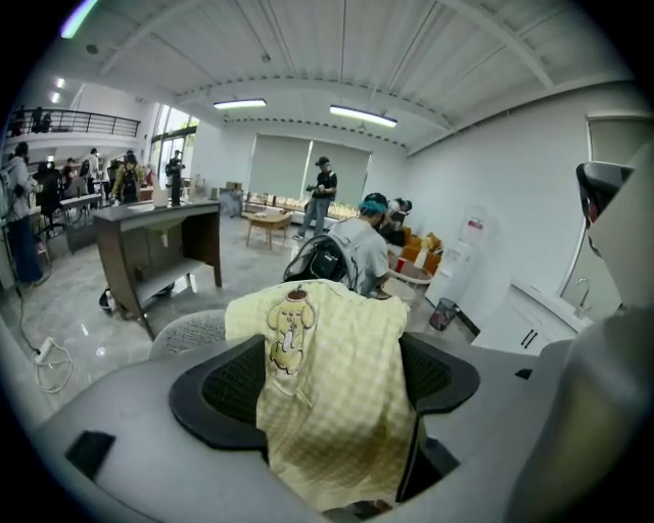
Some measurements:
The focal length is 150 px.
I need to know: is pixel (270, 137) over 600 cm from the camera?
Options: No | Yes
-> No
Pixel (258, 162) is it farther from camera than pixel (195, 255)?
Options: No | Yes
-> Yes
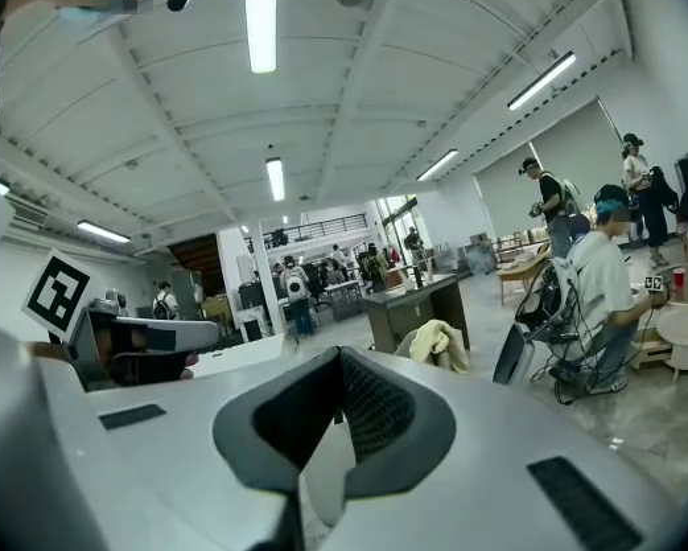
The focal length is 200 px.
I need to know: is the garment at (437, 345) over 24 cm from the camera?
Options: No | Yes
-> Yes
Pixel (511, 299) is it farther from camera than pixel (277, 210)?
Options: No | Yes
-> No
